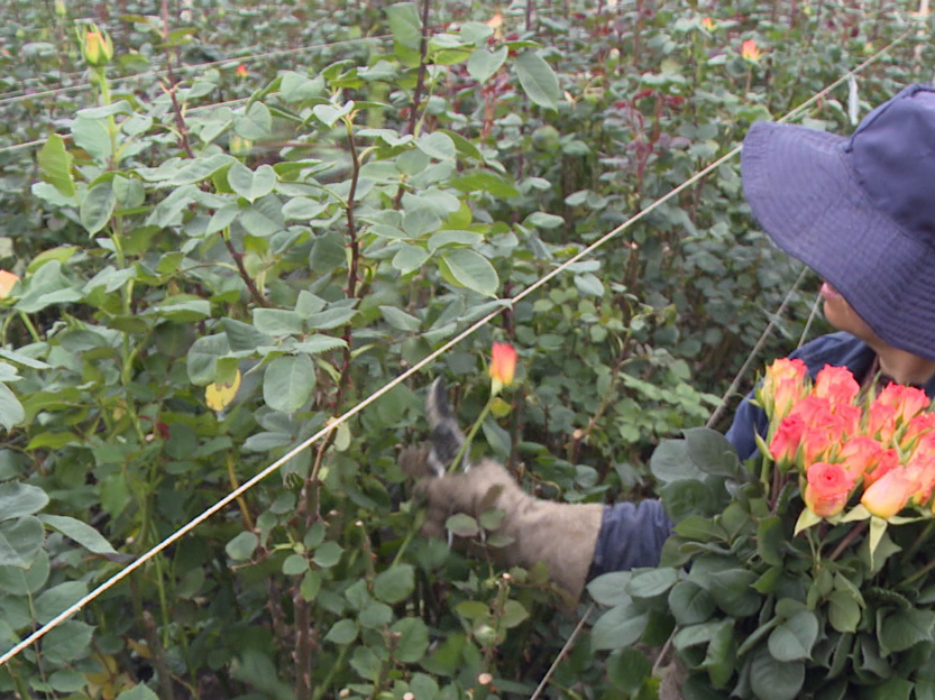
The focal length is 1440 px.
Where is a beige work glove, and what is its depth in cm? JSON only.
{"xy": [519, 518], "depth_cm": 150.9}
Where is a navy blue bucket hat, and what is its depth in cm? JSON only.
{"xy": [928, 231], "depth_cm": 142.3}
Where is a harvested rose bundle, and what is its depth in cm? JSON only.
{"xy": [856, 596], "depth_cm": 114.6}
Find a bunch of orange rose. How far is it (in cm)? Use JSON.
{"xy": [918, 464], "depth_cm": 111.8}
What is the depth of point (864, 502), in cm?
111.6
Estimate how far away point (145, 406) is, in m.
1.447
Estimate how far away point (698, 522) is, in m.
1.226
